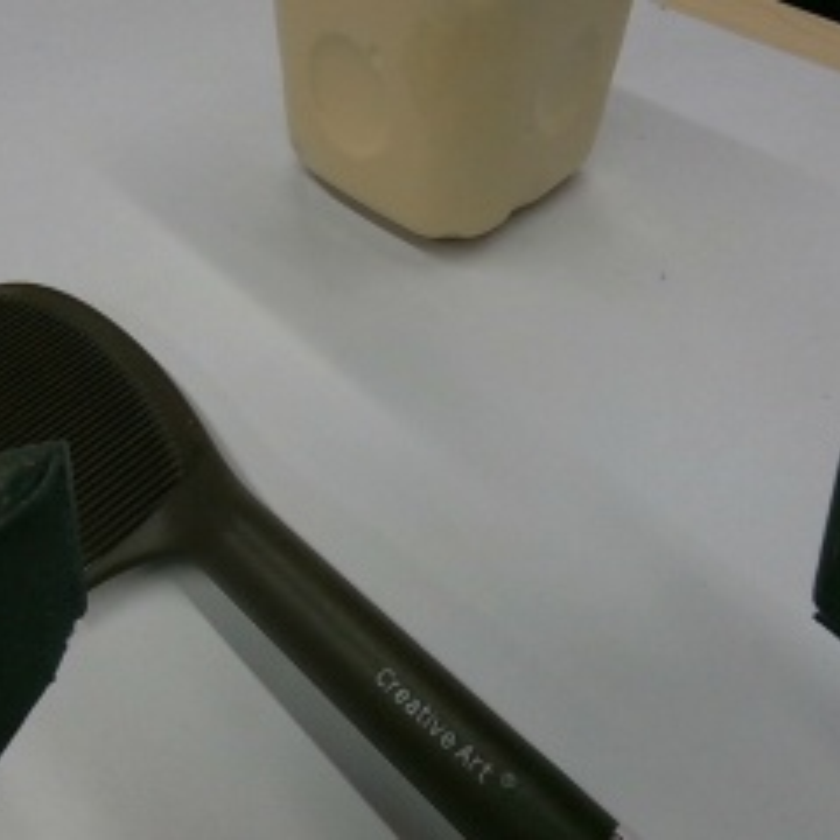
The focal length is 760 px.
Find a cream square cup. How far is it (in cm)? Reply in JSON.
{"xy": [442, 92], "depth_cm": 18.7}
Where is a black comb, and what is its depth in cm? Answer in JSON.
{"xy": [15, 369], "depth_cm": 19.2}
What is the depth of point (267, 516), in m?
0.16
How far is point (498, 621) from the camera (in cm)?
15.9
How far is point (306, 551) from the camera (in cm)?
15.4
